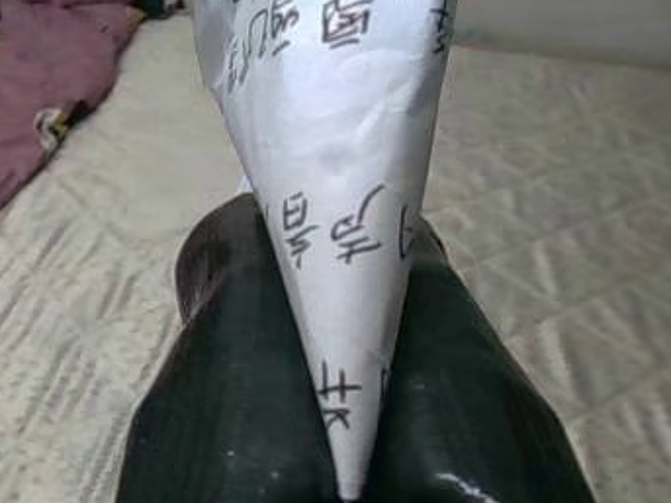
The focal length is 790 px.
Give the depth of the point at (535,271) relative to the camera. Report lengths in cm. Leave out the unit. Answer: 82.1
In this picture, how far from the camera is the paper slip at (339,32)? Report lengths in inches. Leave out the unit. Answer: 2.6
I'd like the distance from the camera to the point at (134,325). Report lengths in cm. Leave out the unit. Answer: 67.8
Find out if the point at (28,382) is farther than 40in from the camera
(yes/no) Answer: No.
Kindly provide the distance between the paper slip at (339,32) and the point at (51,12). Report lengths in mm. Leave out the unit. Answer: 1267
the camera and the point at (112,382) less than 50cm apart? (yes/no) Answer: No.
